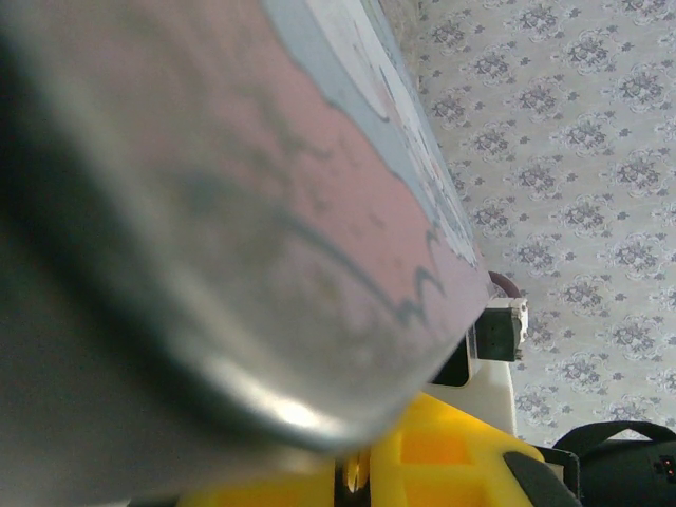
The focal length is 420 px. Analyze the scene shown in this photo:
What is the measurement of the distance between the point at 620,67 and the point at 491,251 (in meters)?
0.309

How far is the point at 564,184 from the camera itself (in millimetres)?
604

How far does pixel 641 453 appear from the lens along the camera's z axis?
0.676ft

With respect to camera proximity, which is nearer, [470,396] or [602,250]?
[470,396]

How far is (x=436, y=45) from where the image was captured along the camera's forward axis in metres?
0.656

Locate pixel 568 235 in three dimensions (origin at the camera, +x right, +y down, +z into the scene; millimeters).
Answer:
(332, -28, 606)

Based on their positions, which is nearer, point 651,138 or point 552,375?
point 651,138

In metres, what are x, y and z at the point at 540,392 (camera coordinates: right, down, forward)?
(0.303, 0.212, 0.632)

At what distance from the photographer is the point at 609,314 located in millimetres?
593

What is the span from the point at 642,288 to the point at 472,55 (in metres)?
0.424

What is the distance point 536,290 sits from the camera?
0.626m

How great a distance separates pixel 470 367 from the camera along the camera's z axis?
0.180 meters

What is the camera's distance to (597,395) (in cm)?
60.5

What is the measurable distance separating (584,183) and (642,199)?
7.6cm

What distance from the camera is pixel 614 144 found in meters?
0.578

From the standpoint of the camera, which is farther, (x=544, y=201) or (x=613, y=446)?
(x=544, y=201)

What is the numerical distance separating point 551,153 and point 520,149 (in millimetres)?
45
